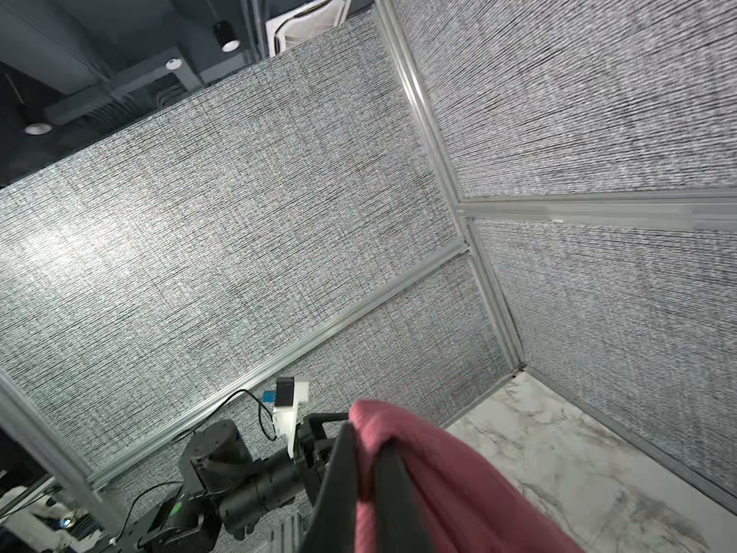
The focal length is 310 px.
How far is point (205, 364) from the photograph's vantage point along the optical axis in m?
0.716

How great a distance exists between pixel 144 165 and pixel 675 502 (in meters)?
1.100

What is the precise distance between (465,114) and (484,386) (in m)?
0.692

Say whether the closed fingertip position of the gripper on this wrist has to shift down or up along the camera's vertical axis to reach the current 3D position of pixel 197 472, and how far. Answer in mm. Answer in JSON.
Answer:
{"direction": "down", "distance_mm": 175}

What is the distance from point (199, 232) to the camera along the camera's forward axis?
663 millimetres

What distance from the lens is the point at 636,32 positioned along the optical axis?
30.2cm

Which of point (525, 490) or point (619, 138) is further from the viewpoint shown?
point (525, 490)

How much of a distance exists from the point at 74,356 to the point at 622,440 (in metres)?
1.124

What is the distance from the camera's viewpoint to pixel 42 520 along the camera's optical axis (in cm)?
102.4

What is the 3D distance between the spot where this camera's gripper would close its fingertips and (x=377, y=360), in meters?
0.735

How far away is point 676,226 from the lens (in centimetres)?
33.5

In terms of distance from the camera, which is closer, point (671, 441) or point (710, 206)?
point (710, 206)

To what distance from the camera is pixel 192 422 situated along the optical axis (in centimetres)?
72.4

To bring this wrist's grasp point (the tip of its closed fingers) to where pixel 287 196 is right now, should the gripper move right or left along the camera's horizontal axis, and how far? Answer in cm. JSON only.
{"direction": "left", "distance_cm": 18.1}

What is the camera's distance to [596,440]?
0.638 meters

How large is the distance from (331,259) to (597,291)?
1.731 ft

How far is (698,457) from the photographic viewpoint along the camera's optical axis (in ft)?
1.652

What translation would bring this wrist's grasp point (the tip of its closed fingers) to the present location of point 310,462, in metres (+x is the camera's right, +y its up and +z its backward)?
(-0.077, -0.183, -0.323)

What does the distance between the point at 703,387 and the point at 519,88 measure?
0.484 meters

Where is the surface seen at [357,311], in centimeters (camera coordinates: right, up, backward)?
(-2.7, -8.0, -76.6)

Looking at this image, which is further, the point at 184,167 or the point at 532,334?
the point at 532,334

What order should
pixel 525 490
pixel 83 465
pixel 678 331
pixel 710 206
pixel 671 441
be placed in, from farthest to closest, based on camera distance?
pixel 83 465 → pixel 525 490 → pixel 671 441 → pixel 678 331 → pixel 710 206

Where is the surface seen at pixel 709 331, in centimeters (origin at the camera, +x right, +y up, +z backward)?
(43.5, -6.5, -39.3)

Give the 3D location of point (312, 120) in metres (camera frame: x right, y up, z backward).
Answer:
(-0.123, 0.322, -0.671)

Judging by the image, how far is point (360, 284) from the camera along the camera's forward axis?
763 mm

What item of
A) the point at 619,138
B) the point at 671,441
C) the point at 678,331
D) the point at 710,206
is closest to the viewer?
the point at 710,206

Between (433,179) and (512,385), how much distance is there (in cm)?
56.4
